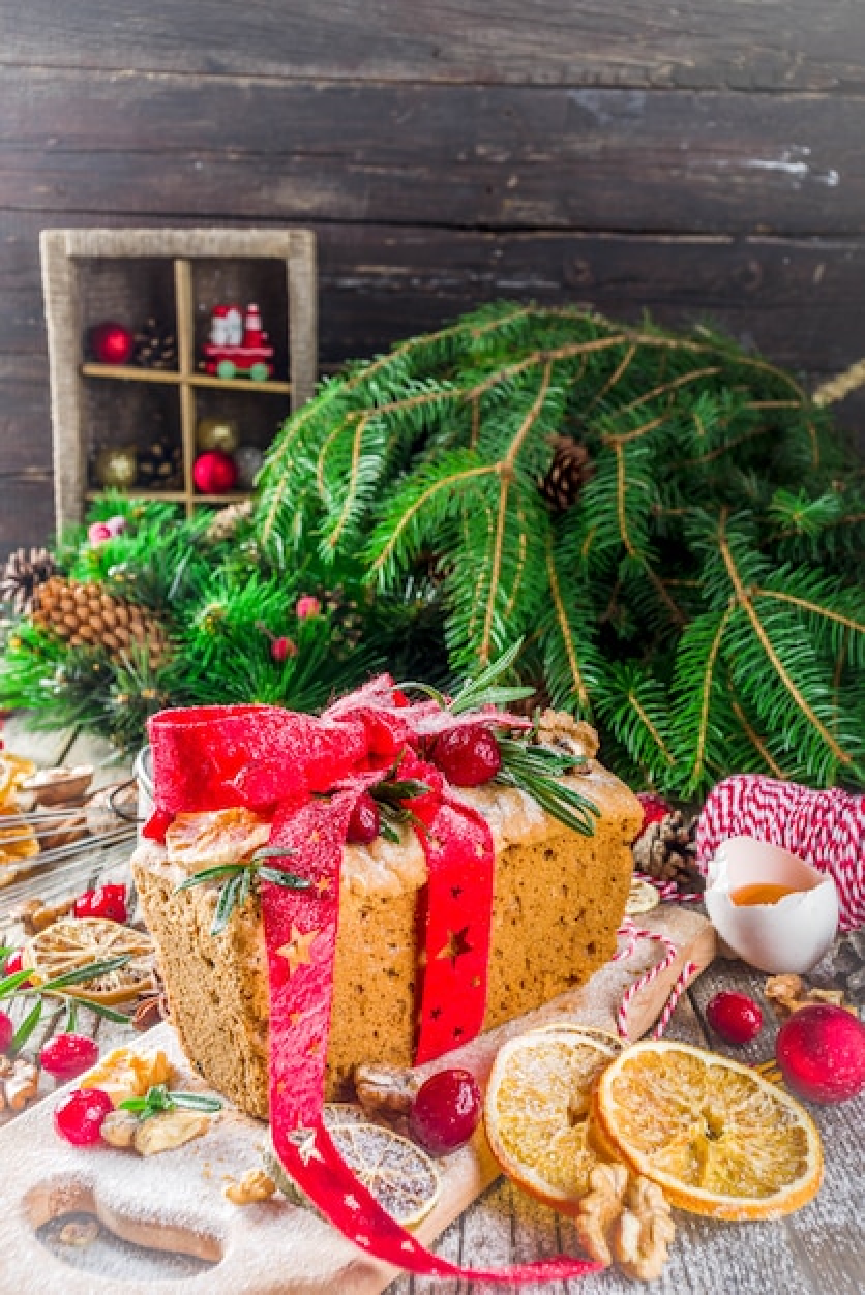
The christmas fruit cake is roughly 11.7 cm across.
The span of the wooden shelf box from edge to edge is 16.3 cm.
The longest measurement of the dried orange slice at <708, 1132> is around 7.5 cm.
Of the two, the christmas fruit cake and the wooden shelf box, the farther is the wooden shelf box.
